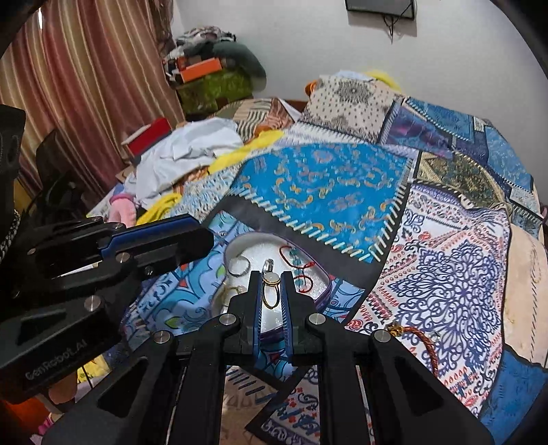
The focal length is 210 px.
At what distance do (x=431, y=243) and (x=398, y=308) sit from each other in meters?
0.094

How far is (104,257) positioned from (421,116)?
709 mm

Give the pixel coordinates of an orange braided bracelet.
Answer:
(423,340)

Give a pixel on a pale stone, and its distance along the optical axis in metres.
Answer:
(271,278), 0.143 metres

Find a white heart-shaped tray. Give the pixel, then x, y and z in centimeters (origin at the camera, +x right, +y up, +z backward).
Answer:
[239,244], at (-2.6, -1.8, -20.3)

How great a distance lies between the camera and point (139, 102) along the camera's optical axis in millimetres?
1241

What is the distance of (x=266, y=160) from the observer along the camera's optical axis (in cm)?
29.2

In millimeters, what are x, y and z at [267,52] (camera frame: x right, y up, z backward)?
(6, 1305, -1185)

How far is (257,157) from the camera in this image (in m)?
0.304

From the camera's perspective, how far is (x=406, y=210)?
21.1cm

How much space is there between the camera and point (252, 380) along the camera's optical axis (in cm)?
12.2

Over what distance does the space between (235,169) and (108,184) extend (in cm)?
154.2

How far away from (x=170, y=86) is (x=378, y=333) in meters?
1.879

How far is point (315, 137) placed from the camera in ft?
1.572

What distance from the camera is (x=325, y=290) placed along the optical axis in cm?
15.5

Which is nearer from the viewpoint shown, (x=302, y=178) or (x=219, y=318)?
(x=219, y=318)

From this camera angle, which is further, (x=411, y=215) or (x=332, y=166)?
(x=332, y=166)

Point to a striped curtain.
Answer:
(85, 85)

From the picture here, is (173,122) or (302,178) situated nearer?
(302,178)

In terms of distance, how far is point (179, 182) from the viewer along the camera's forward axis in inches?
24.57

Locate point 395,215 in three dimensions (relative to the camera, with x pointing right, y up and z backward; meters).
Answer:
(0.148, 0.013, -0.212)
